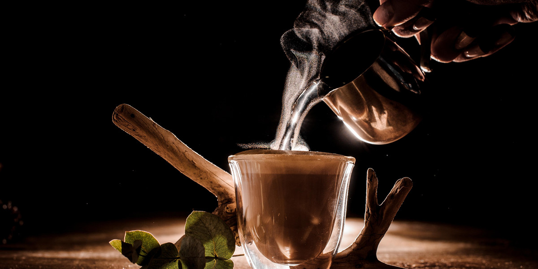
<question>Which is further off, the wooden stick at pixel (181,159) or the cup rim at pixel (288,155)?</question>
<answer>wooden stick</answer>
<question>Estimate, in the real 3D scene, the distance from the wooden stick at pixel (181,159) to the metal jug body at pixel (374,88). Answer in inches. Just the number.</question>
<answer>5.6</answer>
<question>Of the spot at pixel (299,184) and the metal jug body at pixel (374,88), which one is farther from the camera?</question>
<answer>metal jug body at pixel (374,88)</answer>
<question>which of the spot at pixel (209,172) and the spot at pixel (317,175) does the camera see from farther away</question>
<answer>spot at pixel (209,172)</answer>
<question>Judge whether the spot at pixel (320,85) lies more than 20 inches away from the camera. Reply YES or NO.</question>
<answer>NO.</answer>
